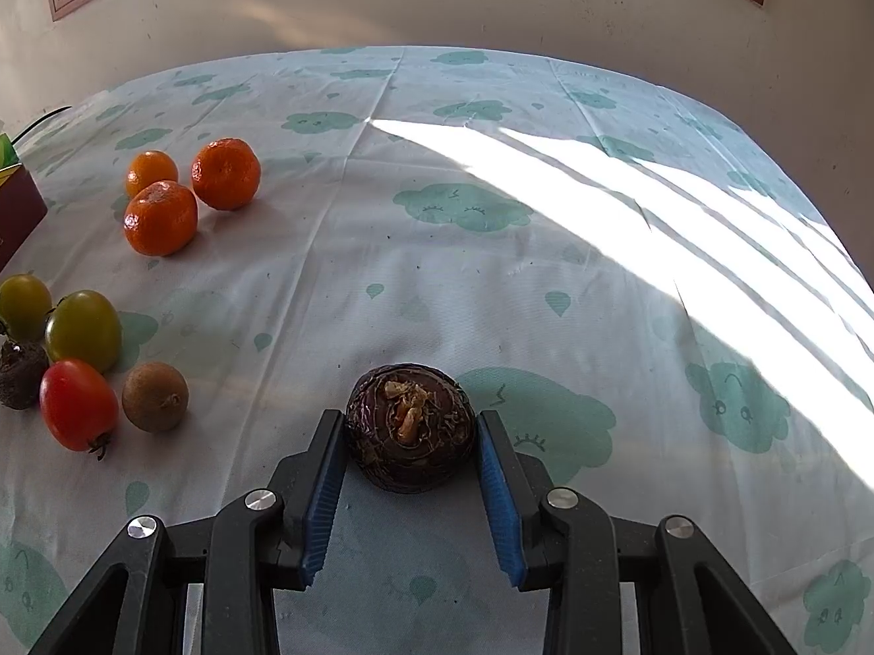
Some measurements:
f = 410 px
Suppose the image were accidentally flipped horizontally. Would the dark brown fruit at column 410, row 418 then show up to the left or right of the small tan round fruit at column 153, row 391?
left

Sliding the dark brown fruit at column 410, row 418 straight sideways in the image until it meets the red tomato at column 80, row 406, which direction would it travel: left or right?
left

